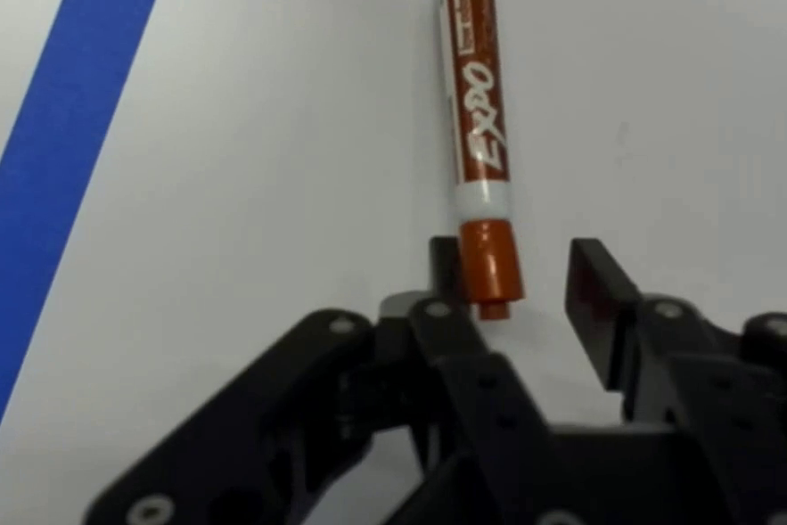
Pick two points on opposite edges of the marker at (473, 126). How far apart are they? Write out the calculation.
Real size ≈ 1.4 cm
Opposite edges: (453, 128), (504, 124)
Size in pixels = √((504 − 453)² + (128 − 124)²) = 51 px
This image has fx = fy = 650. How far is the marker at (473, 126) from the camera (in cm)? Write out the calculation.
Distance = focal length × real size ÷ size in pixels = 650 × 1.4 ÷ 51 = 17.8 cm
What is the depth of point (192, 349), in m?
0.19
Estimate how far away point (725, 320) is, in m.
0.24
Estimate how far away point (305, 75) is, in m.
0.20
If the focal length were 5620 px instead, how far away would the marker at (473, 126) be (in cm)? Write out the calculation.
Distance = focal length × real size ÷ size in pixels = 5620 × 1.4 ÷ 51 = 154.3 cm
